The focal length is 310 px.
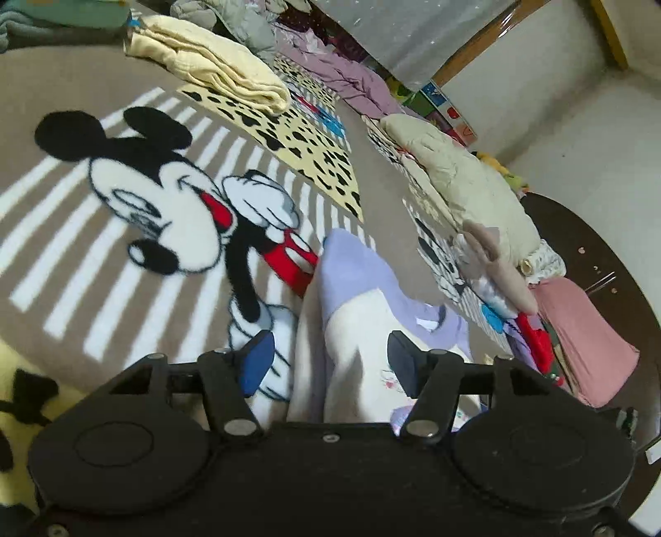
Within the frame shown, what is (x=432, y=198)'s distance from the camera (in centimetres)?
97.8

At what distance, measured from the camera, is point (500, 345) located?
0.58m

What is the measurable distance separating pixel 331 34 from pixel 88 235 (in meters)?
1.66

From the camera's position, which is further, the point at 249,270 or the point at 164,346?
the point at 249,270

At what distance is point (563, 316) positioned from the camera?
870 mm

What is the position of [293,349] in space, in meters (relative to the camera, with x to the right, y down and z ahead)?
(-0.025, 0.053, 0.190)

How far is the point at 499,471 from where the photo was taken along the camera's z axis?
4.2 centimetres

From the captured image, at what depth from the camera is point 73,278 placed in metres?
0.11

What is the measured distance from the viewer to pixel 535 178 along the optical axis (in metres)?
1.54

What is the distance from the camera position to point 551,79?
54.14 inches

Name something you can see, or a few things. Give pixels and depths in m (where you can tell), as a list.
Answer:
- printed mouse (165,207): 0.180 m
- brown blanket (62,83)
- yellow spotted sheet (306,153): 0.412 m
- sweatshirt (364,331)
- folded yellow cloth (215,70): 0.321 m

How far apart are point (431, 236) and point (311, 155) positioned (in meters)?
0.36

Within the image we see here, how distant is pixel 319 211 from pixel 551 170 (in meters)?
1.83

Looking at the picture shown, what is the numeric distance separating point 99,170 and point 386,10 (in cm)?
164.5

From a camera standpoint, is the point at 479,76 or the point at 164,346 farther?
the point at 479,76

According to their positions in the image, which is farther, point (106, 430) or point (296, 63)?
point (296, 63)

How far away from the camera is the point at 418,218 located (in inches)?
26.54

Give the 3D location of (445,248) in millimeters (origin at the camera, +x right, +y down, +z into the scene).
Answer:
(260, -40, 683)
